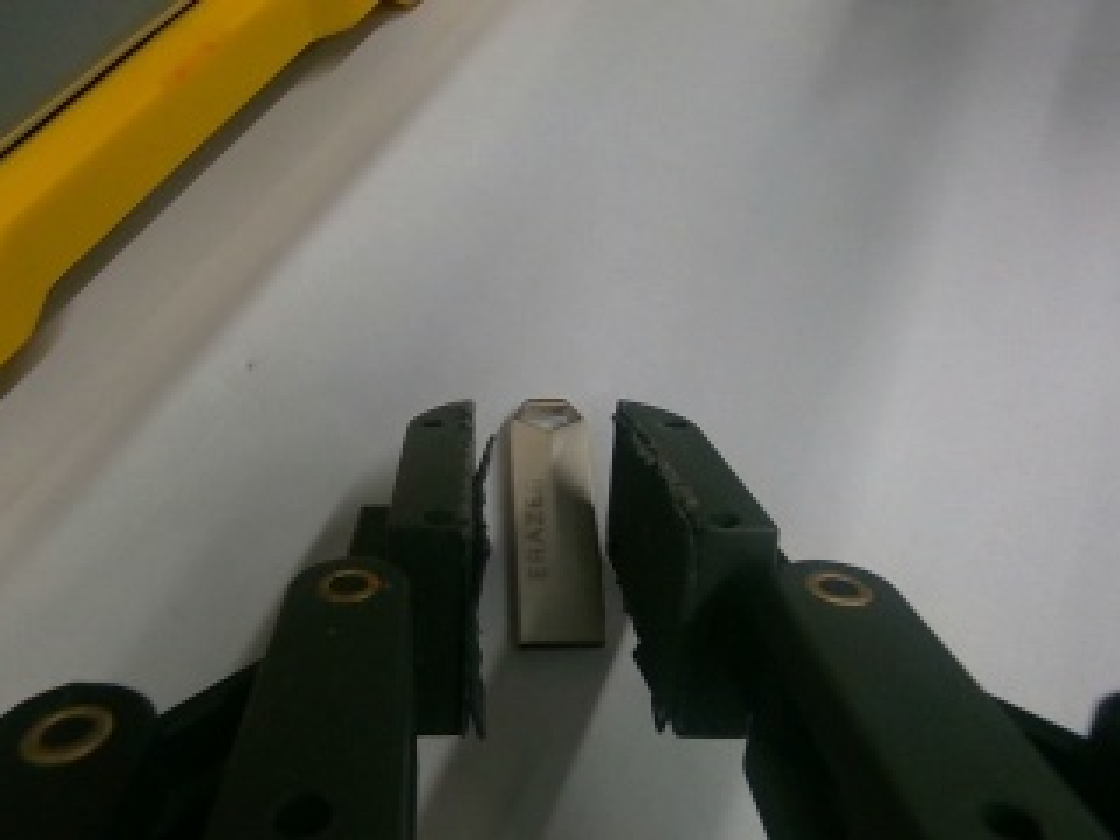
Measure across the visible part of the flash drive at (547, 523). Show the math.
Real size ≈ 1.1 cm
Opposite edges: (514, 525), (598, 521)
Size in the image = √((598 - 514)² + (525 - 521)²) = 84 px
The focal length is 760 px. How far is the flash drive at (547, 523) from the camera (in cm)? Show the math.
Distance = focal length · real size / size in the image = 760 · 1.1 / 84 = 10.0 cm
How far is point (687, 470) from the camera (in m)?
0.082
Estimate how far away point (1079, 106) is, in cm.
16.9
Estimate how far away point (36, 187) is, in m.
0.115
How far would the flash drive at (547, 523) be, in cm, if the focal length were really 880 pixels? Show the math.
Distance = focal length · real size / size in the image = 880 · 1.1 / 84 = 11.5 cm
